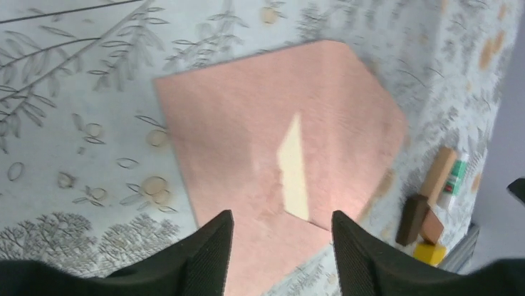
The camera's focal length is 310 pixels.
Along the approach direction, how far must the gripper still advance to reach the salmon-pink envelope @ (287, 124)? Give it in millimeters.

around 69 millimeters

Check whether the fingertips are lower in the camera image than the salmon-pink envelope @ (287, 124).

yes

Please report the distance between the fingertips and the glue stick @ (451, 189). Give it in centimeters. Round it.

around 35 centimeters

